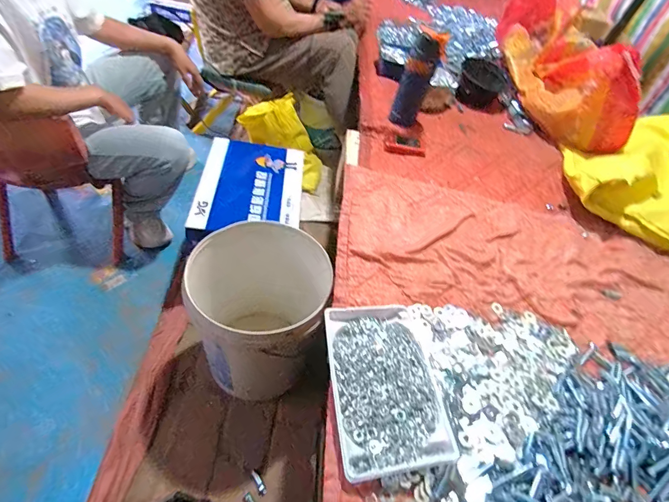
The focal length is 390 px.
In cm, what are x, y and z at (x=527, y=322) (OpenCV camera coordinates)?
(34.6, 12.9, 69.5)

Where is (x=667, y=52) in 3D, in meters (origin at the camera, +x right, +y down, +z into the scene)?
(0.980, -0.583, 1.139)

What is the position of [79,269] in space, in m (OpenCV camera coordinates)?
(-0.728, 0.052, 1.104)

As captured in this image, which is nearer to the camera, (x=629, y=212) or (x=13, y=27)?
(x=13, y=27)

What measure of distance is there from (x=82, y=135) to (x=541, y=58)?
1243 mm

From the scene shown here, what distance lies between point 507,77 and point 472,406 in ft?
3.487

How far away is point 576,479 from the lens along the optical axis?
0.510m

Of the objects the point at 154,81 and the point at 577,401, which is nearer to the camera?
the point at 577,401

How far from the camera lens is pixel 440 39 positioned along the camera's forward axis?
0.861 metres

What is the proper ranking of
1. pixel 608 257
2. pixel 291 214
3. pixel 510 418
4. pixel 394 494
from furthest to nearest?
1. pixel 291 214
2. pixel 608 257
3. pixel 510 418
4. pixel 394 494

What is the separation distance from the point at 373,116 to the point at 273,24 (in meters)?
0.537

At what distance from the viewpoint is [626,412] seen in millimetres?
571

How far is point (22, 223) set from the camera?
3.715 feet

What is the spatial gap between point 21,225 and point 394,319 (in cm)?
113.4

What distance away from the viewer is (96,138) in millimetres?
922

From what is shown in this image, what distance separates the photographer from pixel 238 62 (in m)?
1.330

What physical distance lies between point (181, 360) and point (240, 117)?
866mm

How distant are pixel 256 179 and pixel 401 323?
66.8 cm

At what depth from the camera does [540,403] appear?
22.49 inches

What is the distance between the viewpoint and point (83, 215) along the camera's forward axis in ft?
3.891

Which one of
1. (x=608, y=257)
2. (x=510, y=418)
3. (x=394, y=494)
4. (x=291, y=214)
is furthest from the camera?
(x=291, y=214)

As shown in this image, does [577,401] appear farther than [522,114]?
No

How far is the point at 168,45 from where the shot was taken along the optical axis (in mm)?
1097
